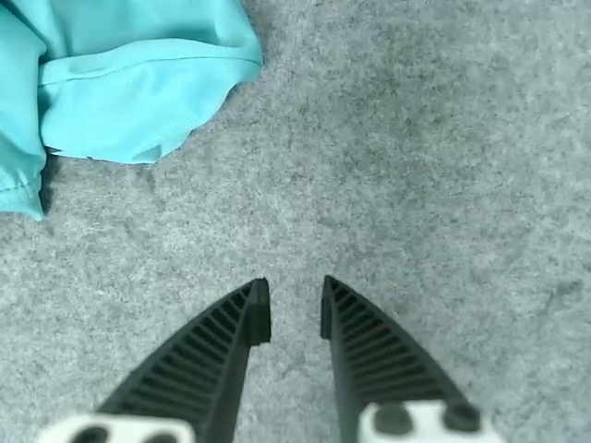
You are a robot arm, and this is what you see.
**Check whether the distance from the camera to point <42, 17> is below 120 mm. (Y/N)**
N

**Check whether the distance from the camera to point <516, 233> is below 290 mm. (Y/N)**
Y

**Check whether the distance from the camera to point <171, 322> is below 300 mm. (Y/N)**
Y

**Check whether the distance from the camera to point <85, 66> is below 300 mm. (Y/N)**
Y

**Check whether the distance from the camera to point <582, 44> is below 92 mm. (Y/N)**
N

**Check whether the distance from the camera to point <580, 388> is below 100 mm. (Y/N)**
N

